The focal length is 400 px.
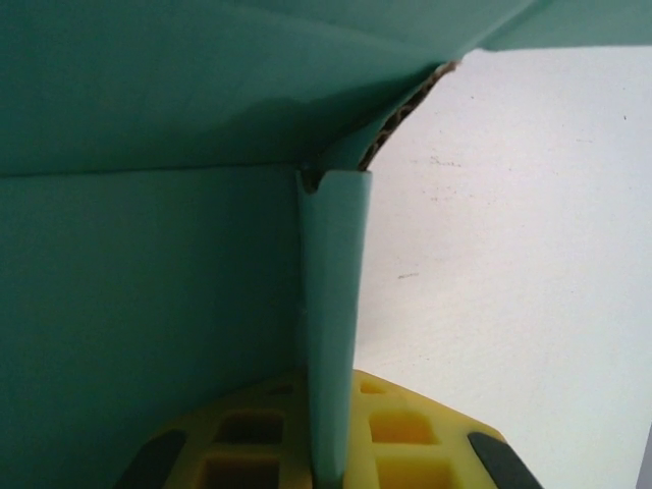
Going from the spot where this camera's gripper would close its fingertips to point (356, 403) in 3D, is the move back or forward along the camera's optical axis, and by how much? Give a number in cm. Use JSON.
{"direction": "back", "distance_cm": 2.0}

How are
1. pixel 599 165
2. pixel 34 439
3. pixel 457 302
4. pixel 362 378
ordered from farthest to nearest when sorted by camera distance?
pixel 599 165, pixel 457 302, pixel 362 378, pixel 34 439

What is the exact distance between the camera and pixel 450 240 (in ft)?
0.375

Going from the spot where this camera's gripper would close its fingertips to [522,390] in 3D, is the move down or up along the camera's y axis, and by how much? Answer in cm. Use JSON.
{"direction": "down", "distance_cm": 2.9}

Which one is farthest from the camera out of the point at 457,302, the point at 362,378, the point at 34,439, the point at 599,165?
the point at 599,165

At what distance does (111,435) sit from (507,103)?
0.127 metres

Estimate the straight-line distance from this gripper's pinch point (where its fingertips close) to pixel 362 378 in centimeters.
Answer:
1.2

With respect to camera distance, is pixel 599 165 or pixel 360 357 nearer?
pixel 360 357

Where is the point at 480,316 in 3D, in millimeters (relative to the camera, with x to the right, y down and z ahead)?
(52, 25, 135)

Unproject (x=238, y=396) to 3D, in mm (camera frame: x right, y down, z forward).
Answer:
(-18, 30, 78)

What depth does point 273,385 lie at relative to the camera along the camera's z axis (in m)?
0.082

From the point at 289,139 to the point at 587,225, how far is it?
0.164 meters

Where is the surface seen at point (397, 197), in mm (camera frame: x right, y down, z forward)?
(17, -11, 96)

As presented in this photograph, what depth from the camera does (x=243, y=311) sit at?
3.02 inches

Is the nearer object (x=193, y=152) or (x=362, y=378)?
(x=193, y=152)

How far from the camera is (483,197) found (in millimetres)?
120

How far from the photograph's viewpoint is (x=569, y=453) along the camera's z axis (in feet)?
0.775

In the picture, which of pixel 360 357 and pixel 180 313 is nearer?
pixel 180 313

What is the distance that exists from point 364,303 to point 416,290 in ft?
0.064

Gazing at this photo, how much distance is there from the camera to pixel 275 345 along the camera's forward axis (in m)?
0.083

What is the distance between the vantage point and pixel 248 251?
7.5cm

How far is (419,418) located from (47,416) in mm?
60

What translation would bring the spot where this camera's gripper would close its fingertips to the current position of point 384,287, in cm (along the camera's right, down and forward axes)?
(1.3, -2.5, 0.7)

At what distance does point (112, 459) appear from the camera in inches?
2.65

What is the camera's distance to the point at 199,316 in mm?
71

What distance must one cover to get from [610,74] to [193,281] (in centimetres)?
18.0

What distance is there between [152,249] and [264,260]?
0.021 meters
